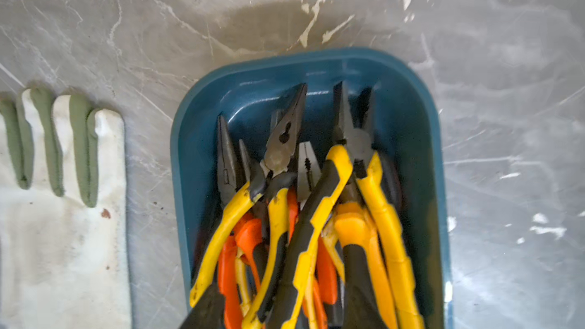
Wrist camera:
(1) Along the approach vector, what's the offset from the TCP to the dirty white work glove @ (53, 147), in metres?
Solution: 0.158
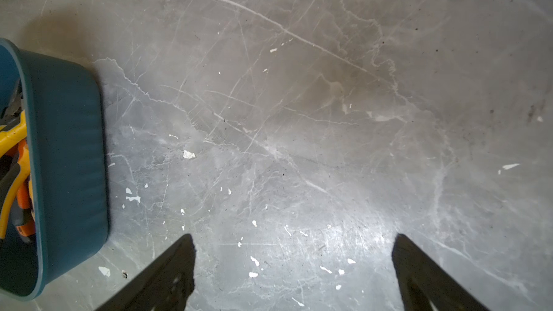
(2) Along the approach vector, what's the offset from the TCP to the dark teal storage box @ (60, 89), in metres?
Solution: 0.140
